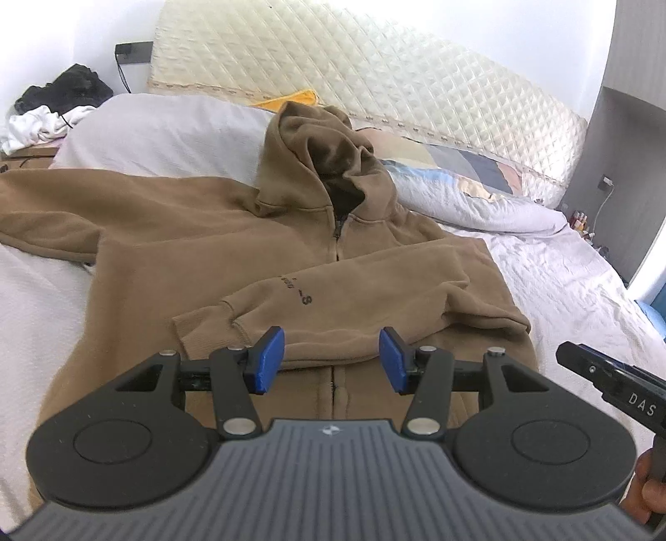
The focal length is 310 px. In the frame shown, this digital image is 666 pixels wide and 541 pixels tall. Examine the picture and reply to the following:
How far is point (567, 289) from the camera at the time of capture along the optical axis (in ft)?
2.04

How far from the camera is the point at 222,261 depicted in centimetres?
38.6

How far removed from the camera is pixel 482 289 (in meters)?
0.45

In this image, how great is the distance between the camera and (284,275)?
0.39 m

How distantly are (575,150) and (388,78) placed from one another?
1.00 m

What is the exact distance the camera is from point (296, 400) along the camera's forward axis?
0.28 meters

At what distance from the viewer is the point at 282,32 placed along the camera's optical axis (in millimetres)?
779

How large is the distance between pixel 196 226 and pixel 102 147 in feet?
1.30

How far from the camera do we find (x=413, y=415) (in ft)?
0.21

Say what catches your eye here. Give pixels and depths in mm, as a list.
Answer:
- hoodie [200,250]: 387 mm
- patchwork pillow [476,168]: 948 mm
- grey pillow [167,137]: 606 mm
- quilted headboard [375,71]: 892 mm
- bed [583,283]: 678 mm

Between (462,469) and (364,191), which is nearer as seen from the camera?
(462,469)

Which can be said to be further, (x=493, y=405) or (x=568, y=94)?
(x=568, y=94)

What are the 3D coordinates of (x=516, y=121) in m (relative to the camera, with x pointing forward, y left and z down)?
(1.020, -0.767, -0.608)

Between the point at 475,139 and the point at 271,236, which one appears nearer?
the point at 271,236

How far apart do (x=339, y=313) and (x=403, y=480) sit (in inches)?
12.70

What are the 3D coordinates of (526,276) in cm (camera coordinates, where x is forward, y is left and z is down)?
(60.8, -44.3, 1.6)

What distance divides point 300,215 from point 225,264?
0.19 meters

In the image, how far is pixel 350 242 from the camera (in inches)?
19.85
